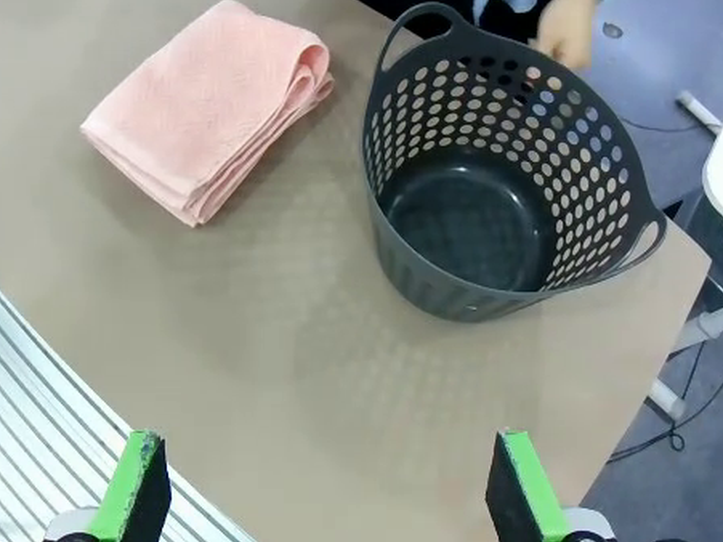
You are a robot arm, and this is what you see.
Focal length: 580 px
**For this image, is the spot at pixel (105,252) less than 1000 millimetres away from the camera?
(A) Yes (B) No**
(A) Yes

**What's the range from the camera to the spot at pixel (222,342)?
(A) 595 millimetres (B) 921 millimetres**
(A) 595 millimetres

**Say the depth of the spot at pixel (476,66).
(A) 757 millimetres (B) 516 millimetres**
(B) 516 millimetres

